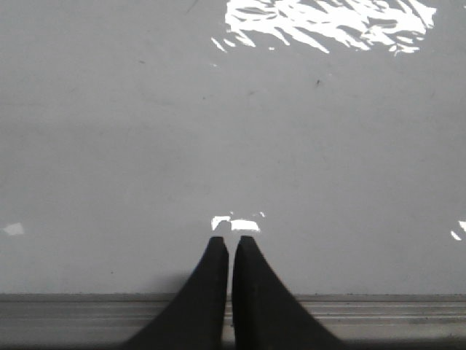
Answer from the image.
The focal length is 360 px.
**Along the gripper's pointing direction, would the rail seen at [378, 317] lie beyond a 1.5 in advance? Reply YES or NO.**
NO

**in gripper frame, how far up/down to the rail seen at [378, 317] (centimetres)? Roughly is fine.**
Move 4 cm down.

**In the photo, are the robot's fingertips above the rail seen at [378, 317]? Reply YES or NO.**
YES.

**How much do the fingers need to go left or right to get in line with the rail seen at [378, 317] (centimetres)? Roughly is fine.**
About 6 cm to the right.

